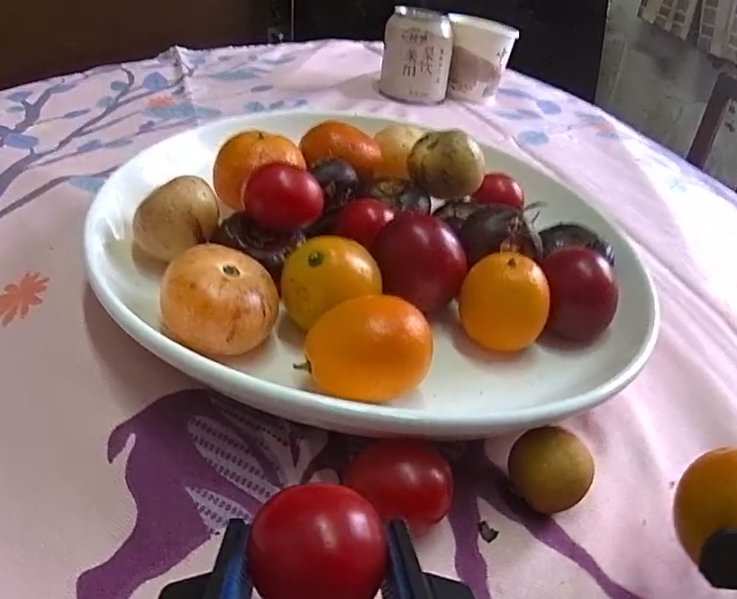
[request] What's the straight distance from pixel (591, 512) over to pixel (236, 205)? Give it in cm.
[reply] 20.7
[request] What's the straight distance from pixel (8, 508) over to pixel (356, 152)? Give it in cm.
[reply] 23.0
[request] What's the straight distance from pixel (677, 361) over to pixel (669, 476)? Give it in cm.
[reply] 7.8
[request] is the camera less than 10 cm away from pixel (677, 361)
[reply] no
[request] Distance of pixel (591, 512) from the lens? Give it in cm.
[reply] 17.0
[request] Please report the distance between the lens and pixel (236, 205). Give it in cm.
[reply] 26.5
